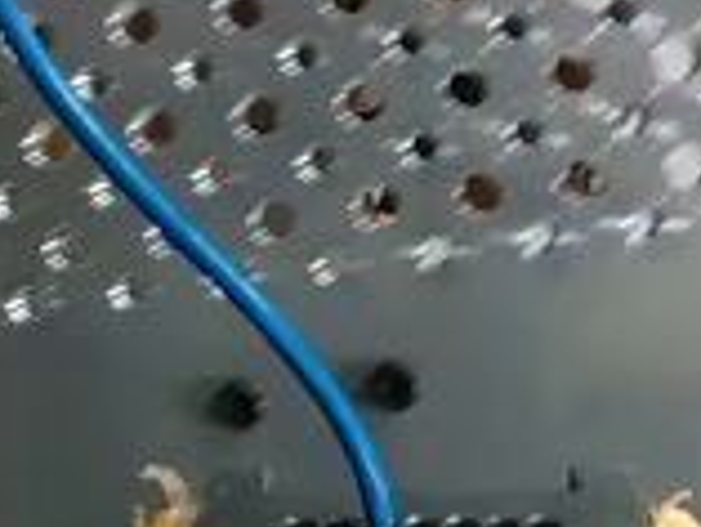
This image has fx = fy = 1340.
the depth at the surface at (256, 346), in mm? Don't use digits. two hundred sixty-one millimetres
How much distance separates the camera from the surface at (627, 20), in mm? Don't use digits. two hundred fifty-four millimetres
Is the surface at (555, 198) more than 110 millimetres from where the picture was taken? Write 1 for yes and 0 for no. 1
